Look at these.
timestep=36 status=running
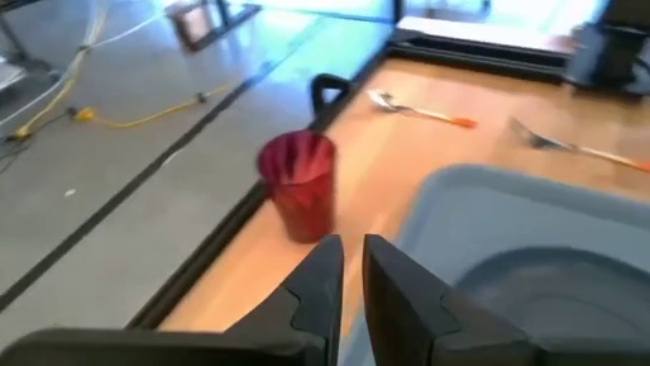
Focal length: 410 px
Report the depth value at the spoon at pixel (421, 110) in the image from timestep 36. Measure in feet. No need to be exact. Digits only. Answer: 2
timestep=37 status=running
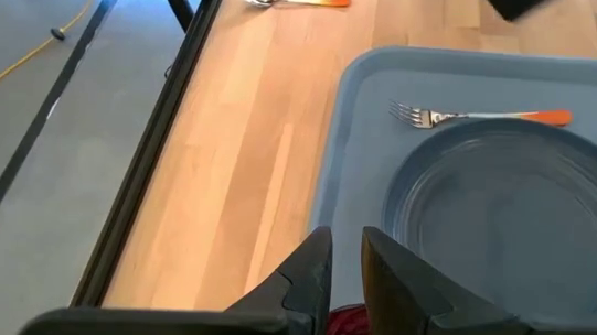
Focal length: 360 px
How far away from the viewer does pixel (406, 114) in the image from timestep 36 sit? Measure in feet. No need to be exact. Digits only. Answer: 2
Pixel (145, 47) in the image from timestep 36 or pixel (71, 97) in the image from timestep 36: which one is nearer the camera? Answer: pixel (71, 97) in the image from timestep 36
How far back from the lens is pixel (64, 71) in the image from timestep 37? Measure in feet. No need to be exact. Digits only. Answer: 6
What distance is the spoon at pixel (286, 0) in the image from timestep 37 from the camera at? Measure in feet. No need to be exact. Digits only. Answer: 2
